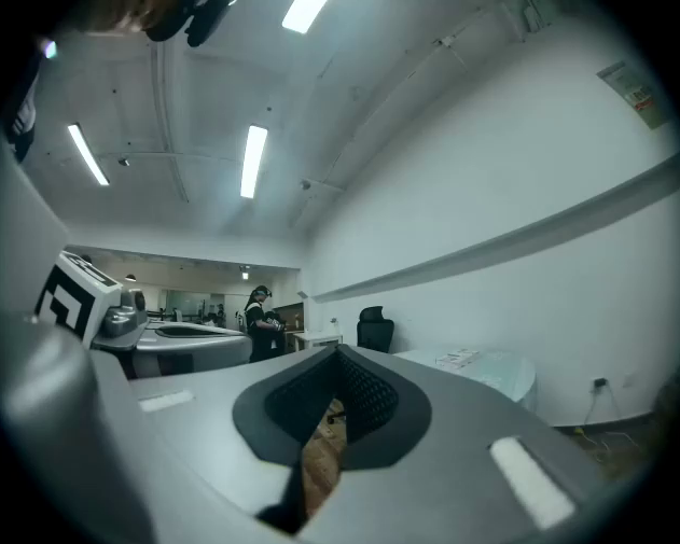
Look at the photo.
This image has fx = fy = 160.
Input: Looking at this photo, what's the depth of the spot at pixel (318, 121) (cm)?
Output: The depth is 140.9 centimetres.
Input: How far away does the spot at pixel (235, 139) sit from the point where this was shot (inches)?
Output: Its depth is about 56.8 inches.
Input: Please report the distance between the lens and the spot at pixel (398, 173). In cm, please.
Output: 157.4 centimetres, roughly.
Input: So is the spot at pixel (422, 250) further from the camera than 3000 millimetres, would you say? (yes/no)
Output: No.
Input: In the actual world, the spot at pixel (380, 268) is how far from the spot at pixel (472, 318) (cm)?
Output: I'd say 99.5 centimetres.
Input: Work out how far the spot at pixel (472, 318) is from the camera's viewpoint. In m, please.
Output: Approximately 1.038 metres.
